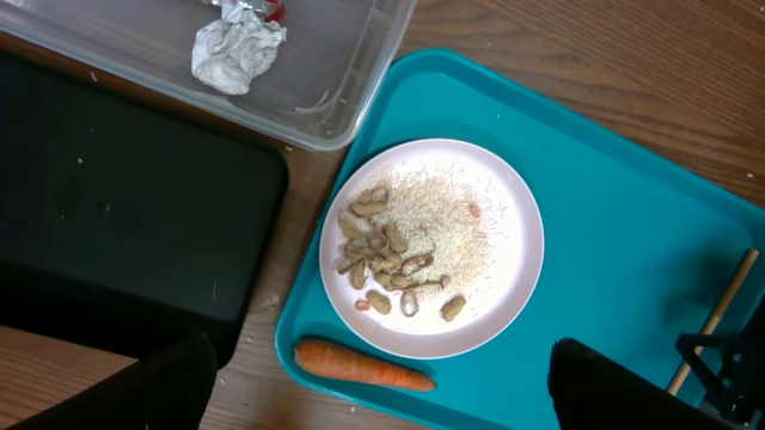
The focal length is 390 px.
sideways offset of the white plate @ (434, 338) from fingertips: Right: 0.045 m.
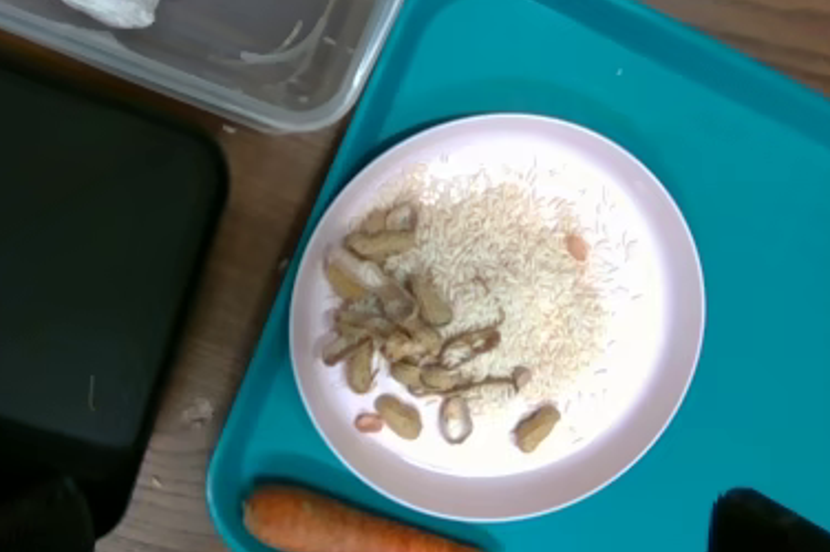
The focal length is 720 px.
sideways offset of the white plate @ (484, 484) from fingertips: Right: 0.040 m.
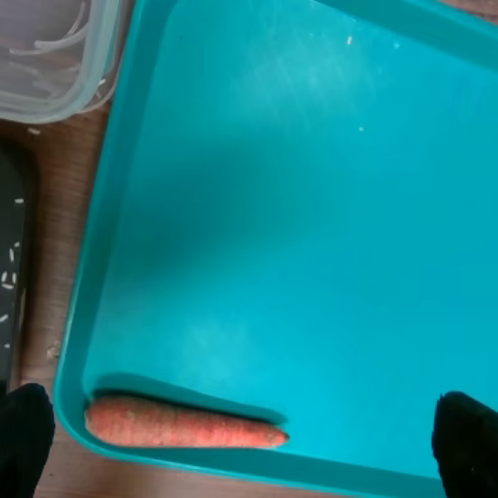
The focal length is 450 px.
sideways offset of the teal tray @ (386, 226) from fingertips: Right: 0.083 m.
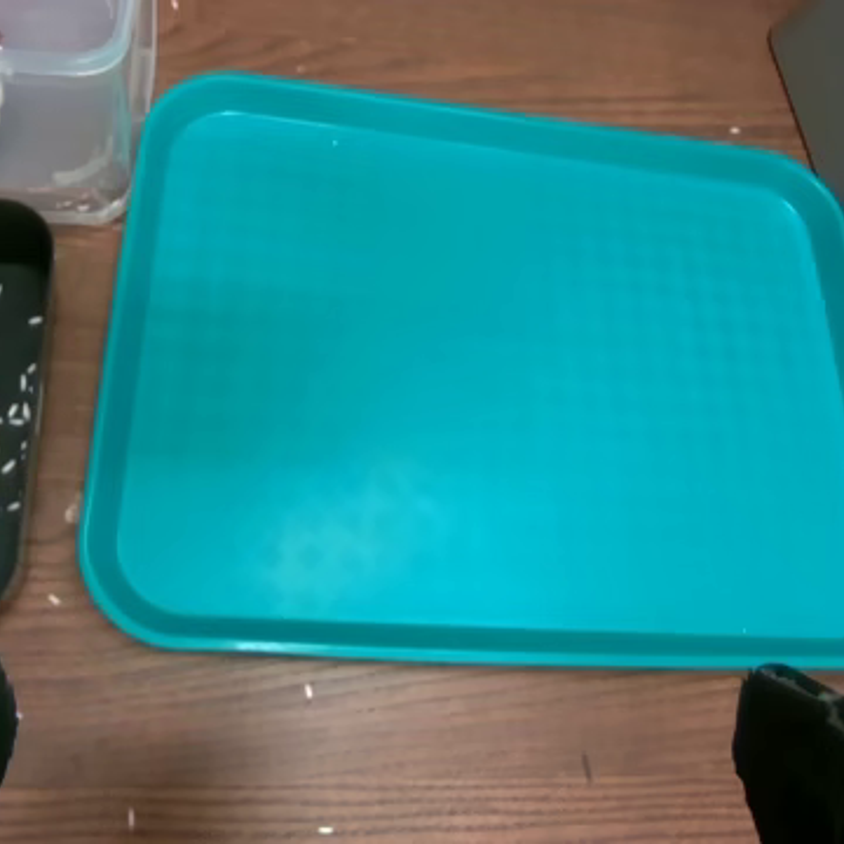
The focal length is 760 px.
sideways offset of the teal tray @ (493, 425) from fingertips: Right: 0.059 m.
